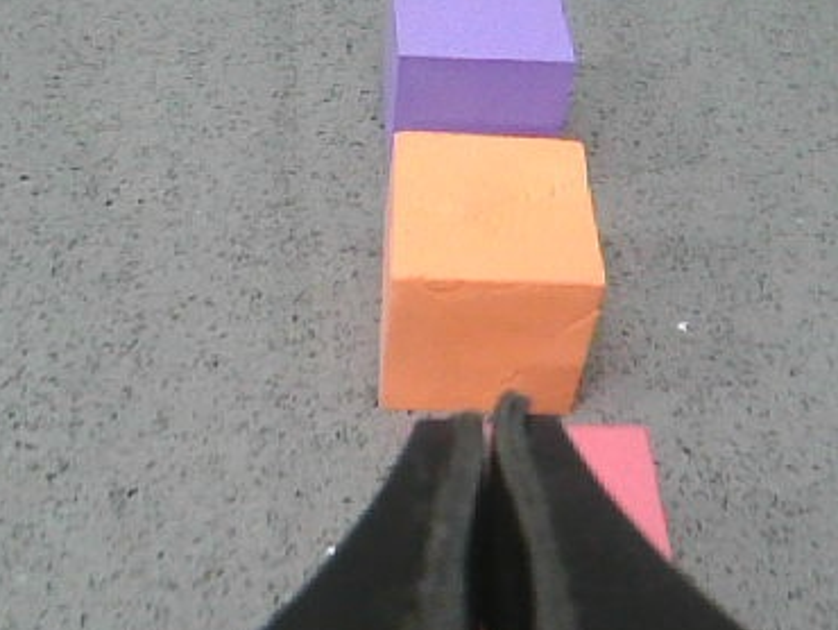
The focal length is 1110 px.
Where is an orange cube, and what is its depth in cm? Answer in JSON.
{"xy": [494, 259], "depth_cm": 30.5}
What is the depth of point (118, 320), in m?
0.353
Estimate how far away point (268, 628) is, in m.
0.076
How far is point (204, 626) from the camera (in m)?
0.287
